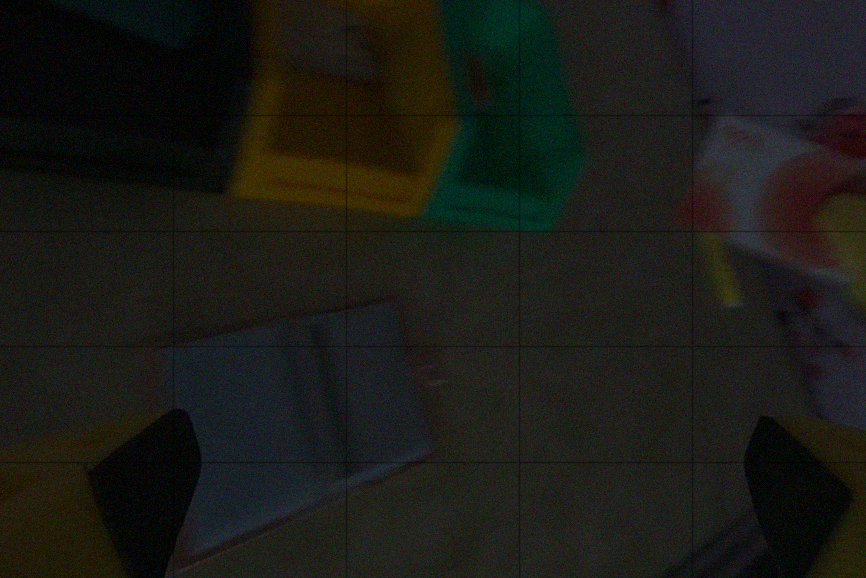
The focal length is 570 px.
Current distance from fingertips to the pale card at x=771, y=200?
About 220 mm.

